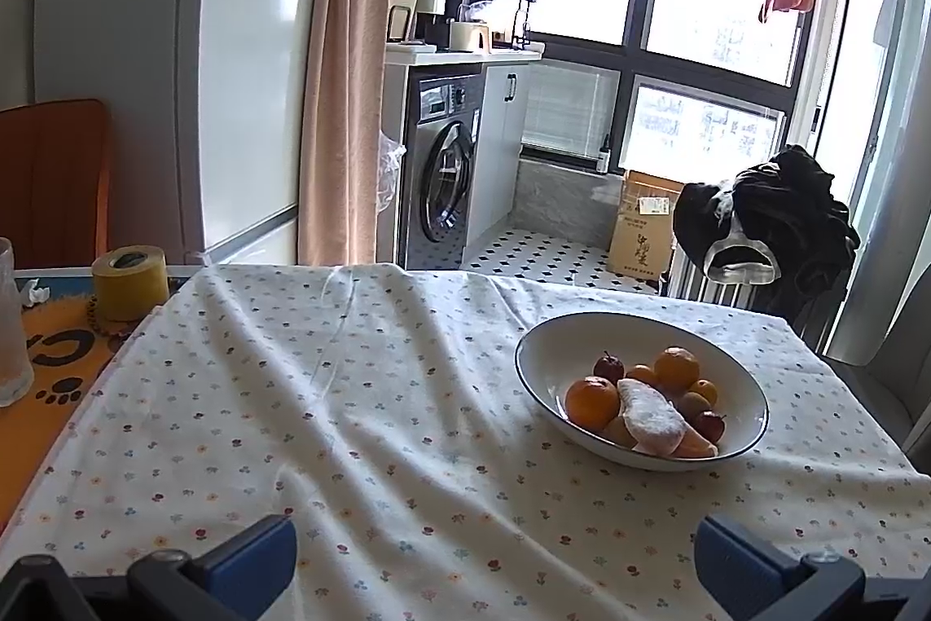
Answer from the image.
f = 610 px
- From the camera's view, to catch the yellow tape roll before it topples sideways into the small orange fruit at (x=588, y=400), put the support on its right or left side?
= right
- The yellow tape roll would linger in the frame longest under a pan in which direction, right or left?
= left
- Pulling a blind down over this picture from the top, which disappears first: the yellow tape roll or the small orange fruit at (x=588, y=400)?
= the yellow tape roll
